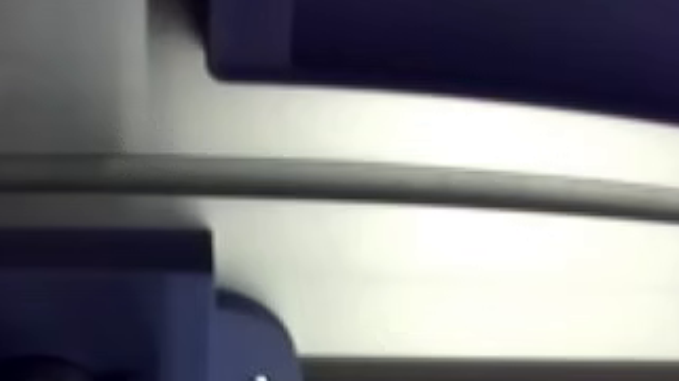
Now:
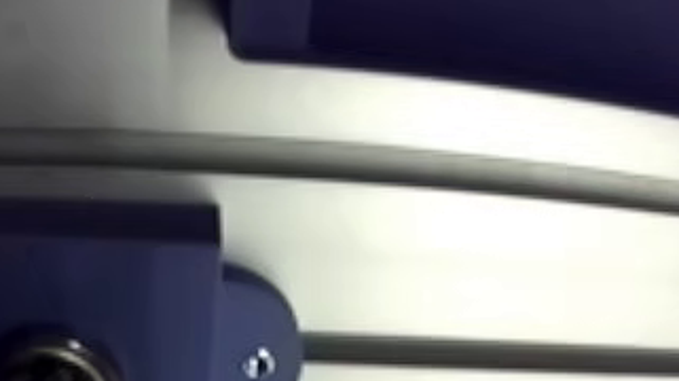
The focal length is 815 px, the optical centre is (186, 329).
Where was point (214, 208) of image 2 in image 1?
[206, 232]
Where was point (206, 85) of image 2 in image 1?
[189, 107]
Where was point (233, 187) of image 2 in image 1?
[224, 209]
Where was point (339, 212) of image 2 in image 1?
[332, 233]
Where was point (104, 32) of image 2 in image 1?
[86, 55]
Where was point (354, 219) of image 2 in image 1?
[347, 239]
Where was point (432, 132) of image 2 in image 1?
[425, 148]
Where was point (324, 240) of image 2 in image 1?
[317, 261]
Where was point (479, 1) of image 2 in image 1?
[469, 12]
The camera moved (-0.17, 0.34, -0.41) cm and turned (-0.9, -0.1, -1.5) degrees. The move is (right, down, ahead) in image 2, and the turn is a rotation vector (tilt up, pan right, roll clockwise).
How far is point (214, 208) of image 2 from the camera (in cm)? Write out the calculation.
In image 1: (206, 232)
Lens distortion: small
With the camera's turn undone = (206, 232) rotated by (0.9, 0.1, 1.5) degrees = (210, 220)
Shift in y = 220 - 208 = 12 px
Pixels from centre = 220 - 329 = -109 px
Depth = (focal length · move down - pixels from centre · move ahead) / shift = (815 · 0.34 - (-109) · (-0.41)) / 12 = (277.1 - 44.69) / 12 = 232.41 / 12 = 19.4 cm
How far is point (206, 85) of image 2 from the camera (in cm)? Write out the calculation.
In image 1: (189, 107)
Lens distortion: too large to triangulate
Estimated depth ≈ 17.8 cm
